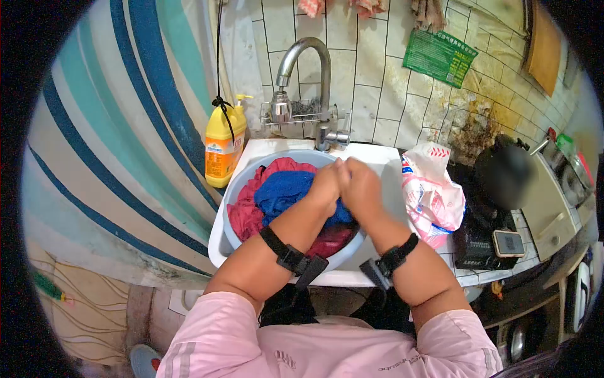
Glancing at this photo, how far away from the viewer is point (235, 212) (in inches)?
15.31

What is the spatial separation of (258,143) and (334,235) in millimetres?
371

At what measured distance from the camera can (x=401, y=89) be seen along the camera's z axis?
1.399ft

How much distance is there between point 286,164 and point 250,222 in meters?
0.182

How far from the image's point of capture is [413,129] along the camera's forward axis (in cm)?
52.0

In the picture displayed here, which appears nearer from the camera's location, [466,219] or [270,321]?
[466,219]

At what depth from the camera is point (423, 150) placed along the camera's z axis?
391mm

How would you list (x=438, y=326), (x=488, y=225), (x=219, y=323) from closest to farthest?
1. (x=219, y=323)
2. (x=438, y=326)
3. (x=488, y=225)

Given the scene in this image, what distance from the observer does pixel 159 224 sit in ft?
1.003

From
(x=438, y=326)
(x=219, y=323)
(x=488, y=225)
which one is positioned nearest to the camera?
(x=219, y=323)

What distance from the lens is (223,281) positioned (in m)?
0.253

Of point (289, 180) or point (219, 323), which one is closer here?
point (219, 323)

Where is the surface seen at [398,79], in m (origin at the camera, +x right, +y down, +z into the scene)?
(0.214, -0.309, 0.406)

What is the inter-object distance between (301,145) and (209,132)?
277 mm

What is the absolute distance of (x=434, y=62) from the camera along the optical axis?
344 millimetres

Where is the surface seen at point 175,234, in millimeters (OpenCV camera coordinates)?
(-329, 87, 354)

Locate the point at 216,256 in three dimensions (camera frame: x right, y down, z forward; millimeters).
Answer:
(-216, 128, 364)

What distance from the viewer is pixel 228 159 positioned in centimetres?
46.1

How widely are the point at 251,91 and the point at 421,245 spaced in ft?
1.907

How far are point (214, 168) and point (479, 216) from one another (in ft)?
2.496

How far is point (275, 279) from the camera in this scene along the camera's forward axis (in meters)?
0.283

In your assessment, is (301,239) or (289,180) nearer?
(301,239)

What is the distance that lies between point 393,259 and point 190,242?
1.474 feet
